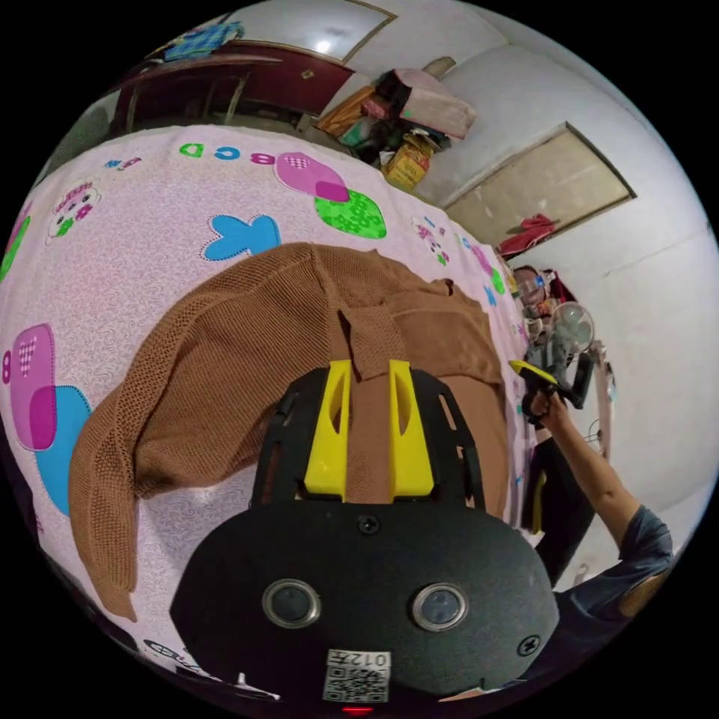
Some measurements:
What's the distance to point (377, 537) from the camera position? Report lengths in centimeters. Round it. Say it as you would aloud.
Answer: Four centimetres.
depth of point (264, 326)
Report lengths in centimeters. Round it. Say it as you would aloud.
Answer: Eighteen centimetres.
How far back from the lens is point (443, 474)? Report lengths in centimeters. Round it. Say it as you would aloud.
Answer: Six centimetres.
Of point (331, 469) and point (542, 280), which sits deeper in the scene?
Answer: Point (542, 280).
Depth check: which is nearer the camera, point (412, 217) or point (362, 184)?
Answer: Point (362, 184).
